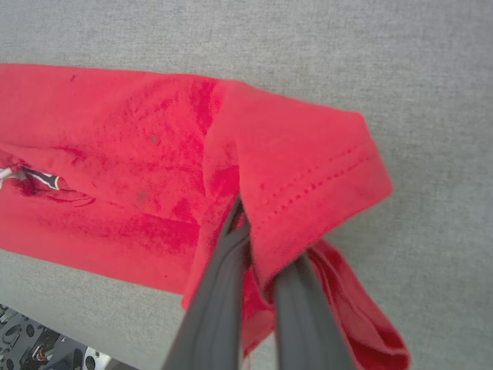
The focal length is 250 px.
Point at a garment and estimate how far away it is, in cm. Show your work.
Position in the image: (141, 145)
Opposite edges: (158, 288), (185, 75)
Size in pixels = sqrt((185 - 158)^2 + (288 - 75)^2) = 215 px
Actual size: about 14.5 cm
Depth = focal length * actual size / size in pixels = 250 * 14.5 / 215 = 16.9 cm
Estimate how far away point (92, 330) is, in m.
0.202
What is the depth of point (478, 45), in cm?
12.9
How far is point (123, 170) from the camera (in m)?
0.170
